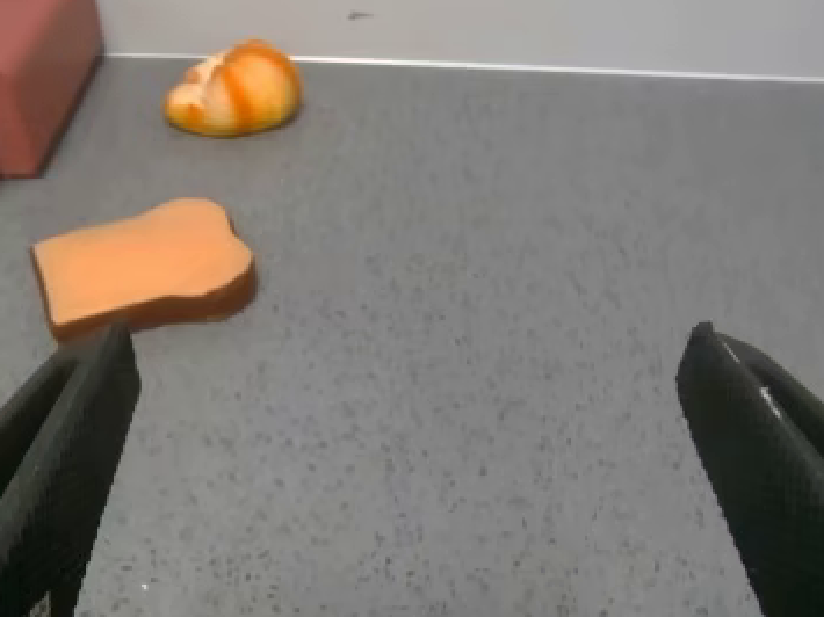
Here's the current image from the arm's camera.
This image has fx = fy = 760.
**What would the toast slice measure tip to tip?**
Approximately 11.7 cm.

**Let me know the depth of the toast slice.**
Approximately 42.3 cm.

